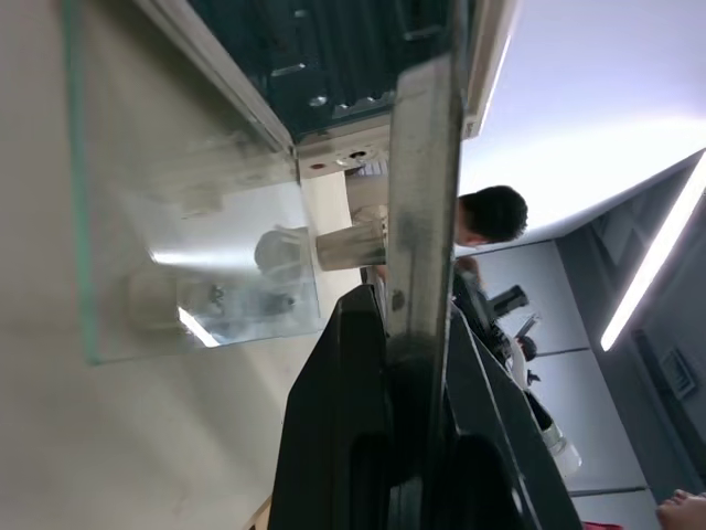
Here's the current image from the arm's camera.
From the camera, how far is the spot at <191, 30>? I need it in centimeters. Estimated at 18.9 cm.
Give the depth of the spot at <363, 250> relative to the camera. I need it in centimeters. 48.9 cm from the camera.
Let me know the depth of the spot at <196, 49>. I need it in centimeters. Roughly 19.6 cm.
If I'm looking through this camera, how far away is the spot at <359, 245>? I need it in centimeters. The camera is 48.7 cm from the spot at <359, 245>.
